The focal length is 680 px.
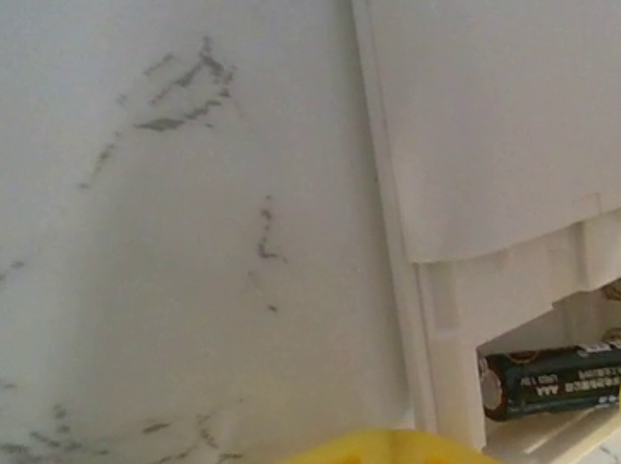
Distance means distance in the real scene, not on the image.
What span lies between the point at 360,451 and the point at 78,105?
5.0 cm

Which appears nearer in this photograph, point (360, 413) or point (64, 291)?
point (64, 291)

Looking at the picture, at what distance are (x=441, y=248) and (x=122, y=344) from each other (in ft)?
0.128

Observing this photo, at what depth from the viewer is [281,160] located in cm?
8.6

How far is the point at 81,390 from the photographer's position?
0.239 feet

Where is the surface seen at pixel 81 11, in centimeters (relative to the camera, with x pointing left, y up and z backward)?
(2.3, 2.2, -7.2)

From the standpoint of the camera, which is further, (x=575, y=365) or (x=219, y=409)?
(x=575, y=365)

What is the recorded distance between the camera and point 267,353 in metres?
0.085

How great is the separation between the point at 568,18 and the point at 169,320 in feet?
0.216

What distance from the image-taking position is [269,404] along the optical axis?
8.6cm

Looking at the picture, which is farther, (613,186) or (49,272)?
(613,186)

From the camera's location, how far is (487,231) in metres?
0.084

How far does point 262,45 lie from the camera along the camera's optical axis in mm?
84

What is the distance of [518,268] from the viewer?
93 millimetres

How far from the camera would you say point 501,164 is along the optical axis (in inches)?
3.30

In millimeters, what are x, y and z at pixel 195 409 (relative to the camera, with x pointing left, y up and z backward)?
(13, -21, -80)

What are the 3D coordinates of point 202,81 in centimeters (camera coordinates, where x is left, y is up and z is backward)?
(1.2, 1.7, -8.0)

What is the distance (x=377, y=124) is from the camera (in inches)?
3.48

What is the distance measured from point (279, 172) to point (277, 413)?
0.100 ft

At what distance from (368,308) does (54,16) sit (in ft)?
0.171

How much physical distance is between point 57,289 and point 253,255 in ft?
0.075
